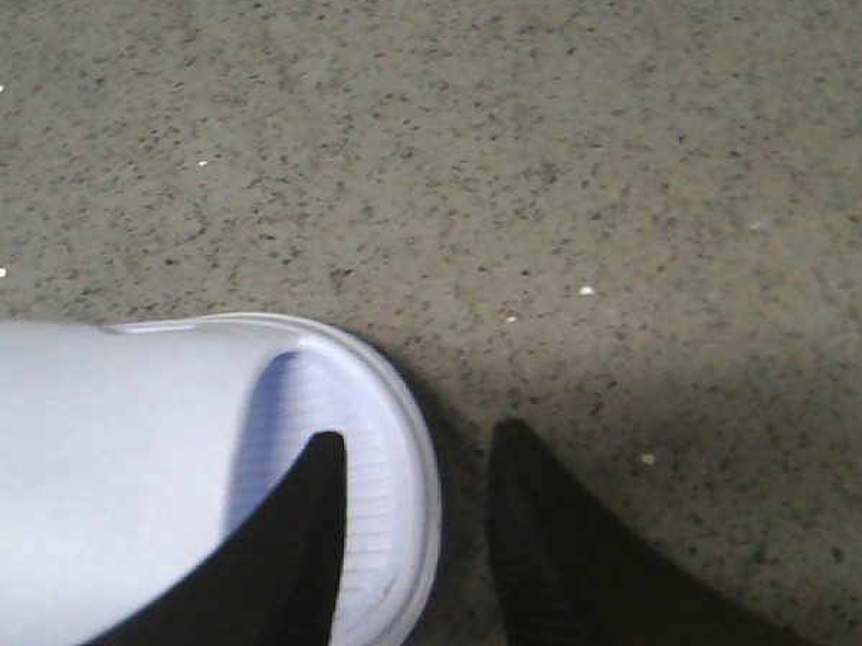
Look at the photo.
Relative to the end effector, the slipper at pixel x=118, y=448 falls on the left.
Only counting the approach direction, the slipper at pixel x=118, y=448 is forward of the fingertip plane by 5.2 cm.
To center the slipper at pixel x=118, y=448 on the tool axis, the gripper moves 7.4 cm left and 2.8 cm down.
